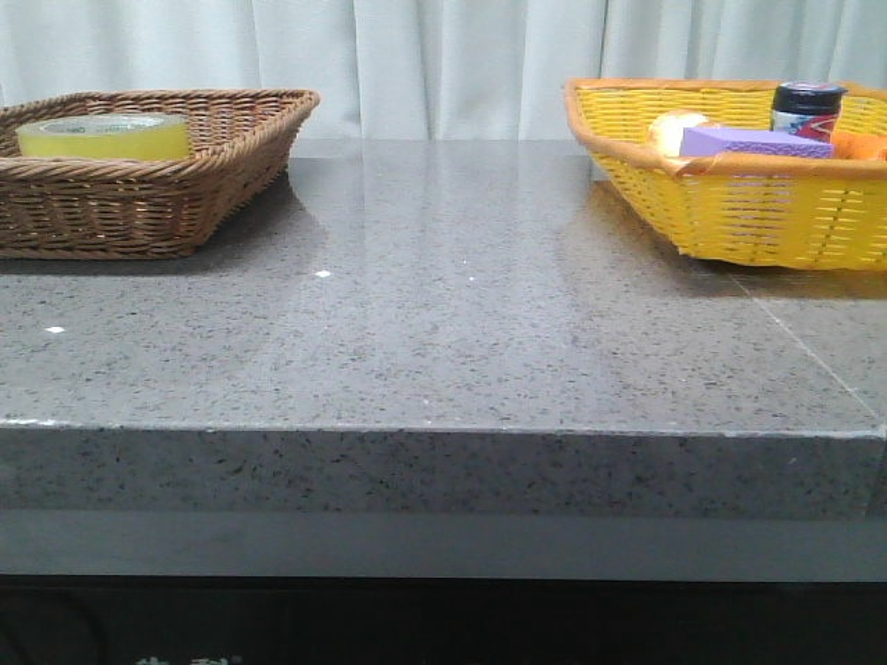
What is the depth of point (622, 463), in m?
0.254
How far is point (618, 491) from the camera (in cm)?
25.9
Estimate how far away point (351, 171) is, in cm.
85.3
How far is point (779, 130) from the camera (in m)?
0.543
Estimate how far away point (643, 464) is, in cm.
25.4
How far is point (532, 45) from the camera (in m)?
0.802
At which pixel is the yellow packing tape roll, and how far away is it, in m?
(97, 136), 0.525 m
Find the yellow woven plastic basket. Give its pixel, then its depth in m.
(785, 212), 0.342 m
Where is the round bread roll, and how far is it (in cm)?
(665, 133), 58.6 cm
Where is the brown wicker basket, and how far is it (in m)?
(51, 208), 0.381 m
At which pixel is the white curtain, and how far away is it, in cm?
(376, 69), 79.8 cm
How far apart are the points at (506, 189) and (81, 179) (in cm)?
59.0
